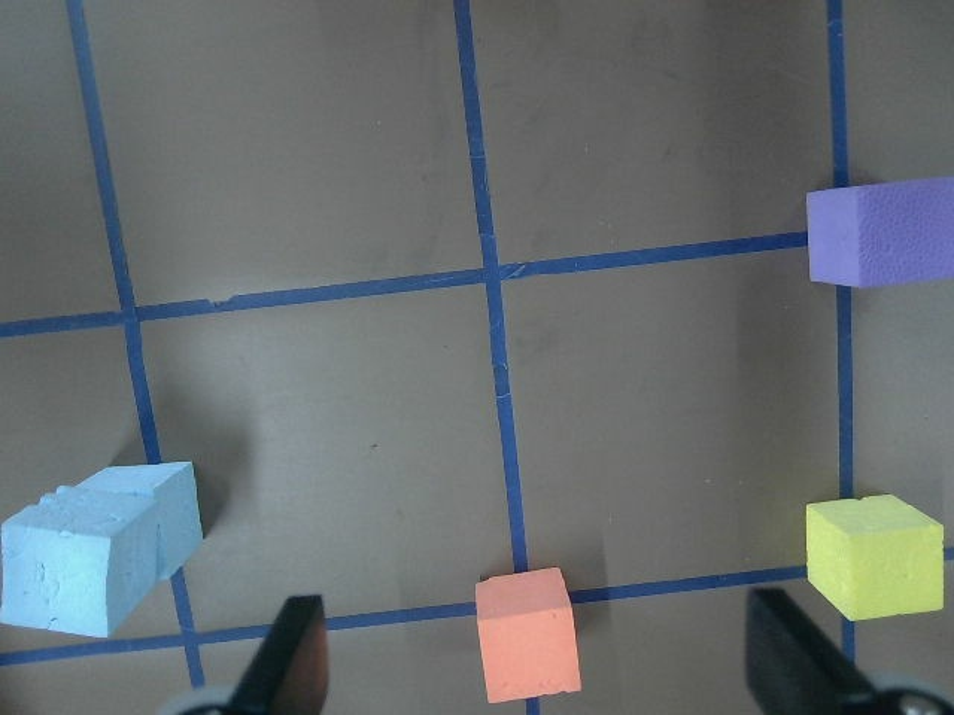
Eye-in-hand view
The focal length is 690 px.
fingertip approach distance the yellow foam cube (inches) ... 10.6
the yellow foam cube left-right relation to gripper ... right
